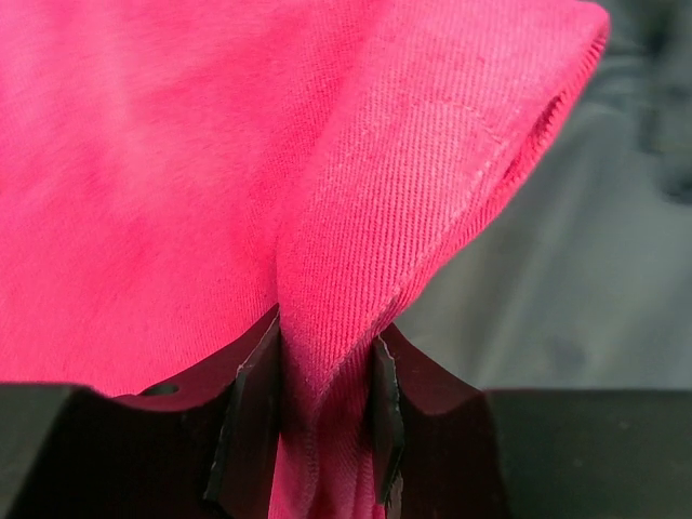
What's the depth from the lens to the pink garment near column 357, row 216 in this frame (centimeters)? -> Approximately 9.3 cm.
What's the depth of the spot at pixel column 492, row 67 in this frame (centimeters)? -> Approximately 8.8 cm.
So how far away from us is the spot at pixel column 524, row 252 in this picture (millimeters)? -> Maybe 319 mm.
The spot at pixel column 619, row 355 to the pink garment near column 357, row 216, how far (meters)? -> Somewhere around 0.325 m.
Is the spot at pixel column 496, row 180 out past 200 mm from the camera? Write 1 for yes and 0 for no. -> 0
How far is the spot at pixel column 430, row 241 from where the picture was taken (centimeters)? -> I'd say 8.9 cm.
